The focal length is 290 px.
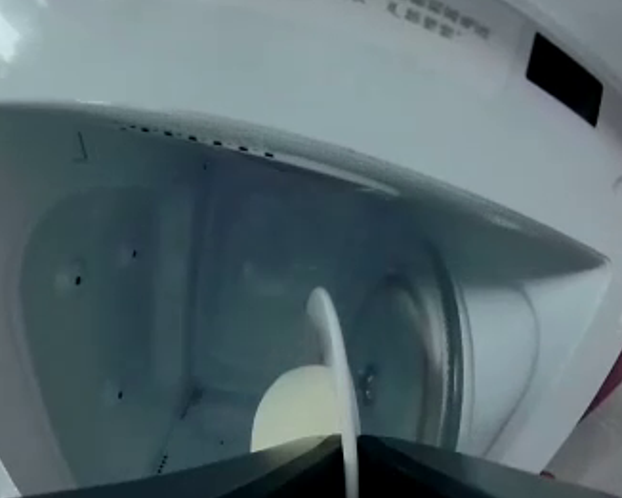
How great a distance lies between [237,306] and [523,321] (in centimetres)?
30.2

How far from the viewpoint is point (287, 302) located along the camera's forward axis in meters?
0.33

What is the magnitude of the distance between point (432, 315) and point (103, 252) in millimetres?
201

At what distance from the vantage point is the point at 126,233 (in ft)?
0.62

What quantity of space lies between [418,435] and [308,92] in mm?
150

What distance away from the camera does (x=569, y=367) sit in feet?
0.20

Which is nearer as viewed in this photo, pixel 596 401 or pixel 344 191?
pixel 596 401

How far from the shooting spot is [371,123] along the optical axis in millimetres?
46

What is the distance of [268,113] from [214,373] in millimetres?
372

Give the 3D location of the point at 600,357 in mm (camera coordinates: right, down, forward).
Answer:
(89, 32, 59)

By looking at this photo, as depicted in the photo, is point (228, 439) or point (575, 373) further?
point (228, 439)

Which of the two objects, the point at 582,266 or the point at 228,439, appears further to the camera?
the point at 228,439

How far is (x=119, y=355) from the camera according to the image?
20.1 centimetres

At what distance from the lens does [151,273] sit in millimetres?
237

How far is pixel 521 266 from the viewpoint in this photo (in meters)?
0.08

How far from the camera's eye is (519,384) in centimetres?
7.4

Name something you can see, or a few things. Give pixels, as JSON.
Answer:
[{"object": "white dish", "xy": [338, 407]}]

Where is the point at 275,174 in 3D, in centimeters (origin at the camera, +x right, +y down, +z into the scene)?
(-3.7, -7.6, 29.8)
